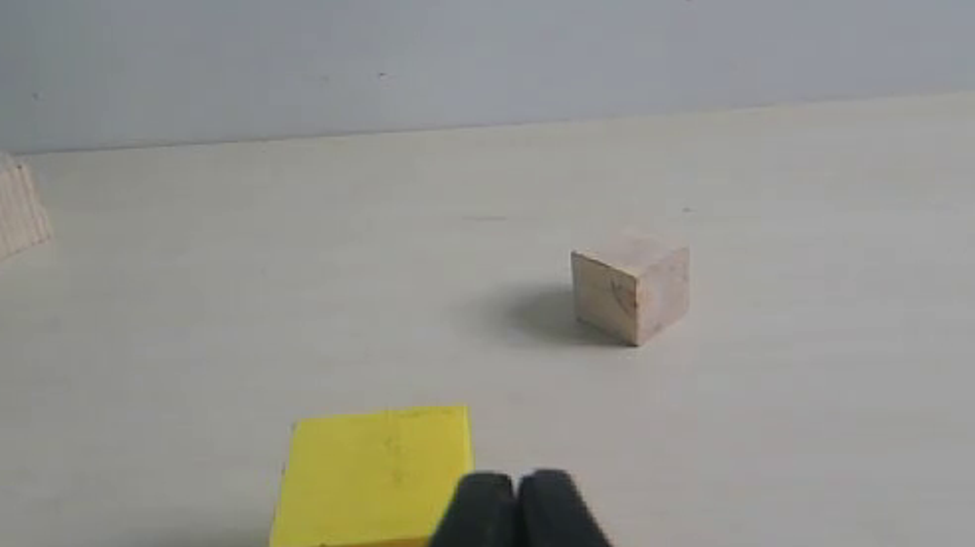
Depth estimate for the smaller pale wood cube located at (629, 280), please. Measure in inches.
approx. 17.3 in
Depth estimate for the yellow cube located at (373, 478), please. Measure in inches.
approx. 12.2 in
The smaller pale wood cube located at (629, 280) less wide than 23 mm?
nope
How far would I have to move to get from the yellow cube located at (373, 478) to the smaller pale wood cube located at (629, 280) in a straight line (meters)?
approx. 0.173 m
